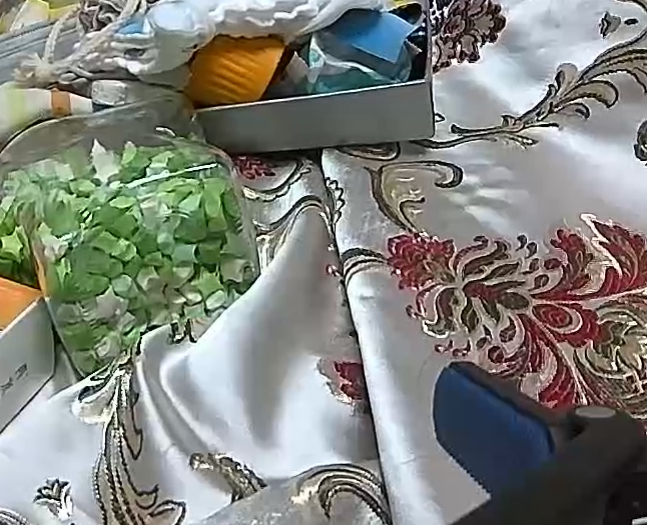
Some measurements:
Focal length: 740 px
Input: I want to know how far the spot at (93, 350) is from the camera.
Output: Around 27.6 centimeters.
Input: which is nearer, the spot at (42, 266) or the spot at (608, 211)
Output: The nearer one is the spot at (42, 266).
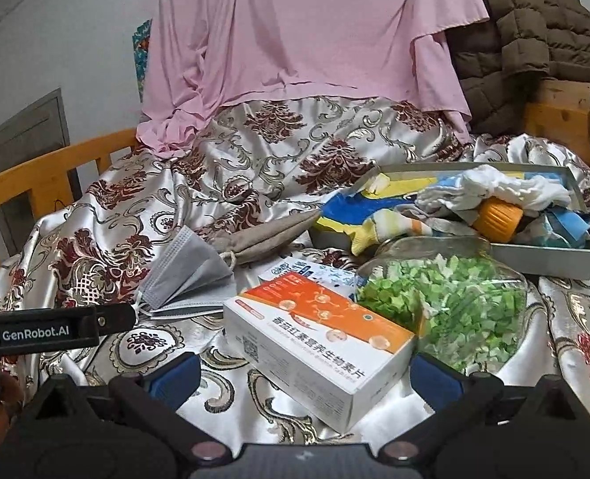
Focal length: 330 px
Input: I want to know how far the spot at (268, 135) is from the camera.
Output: Around 77.1 centimeters.
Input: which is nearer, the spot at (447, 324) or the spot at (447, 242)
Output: The nearer one is the spot at (447, 324).
